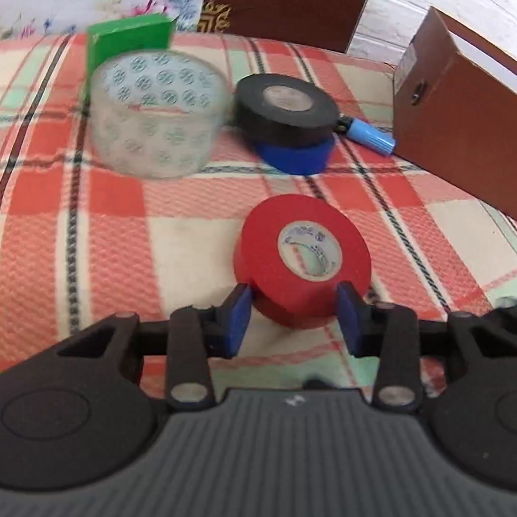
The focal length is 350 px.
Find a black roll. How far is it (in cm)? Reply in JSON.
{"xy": [286, 108], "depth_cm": 23.2}
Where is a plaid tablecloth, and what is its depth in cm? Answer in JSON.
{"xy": [43, 211], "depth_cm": 15.3}
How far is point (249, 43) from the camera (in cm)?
35.4
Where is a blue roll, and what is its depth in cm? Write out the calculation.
Position in the image: (298, 155)
Edges: (264, 162), (331, 153)
Span in the image = sqrt((331 - 264)**2 + (162 - 153)**2) = 68 px
True span ~ 4.8 cm
Distance from the camera = focal length * true span / span in the image = 350 * 4.8 / 68 = 24.7 cm
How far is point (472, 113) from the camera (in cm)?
24.1
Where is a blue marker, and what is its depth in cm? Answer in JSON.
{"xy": [370, 136], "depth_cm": 28.5}
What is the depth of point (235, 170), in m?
0.23
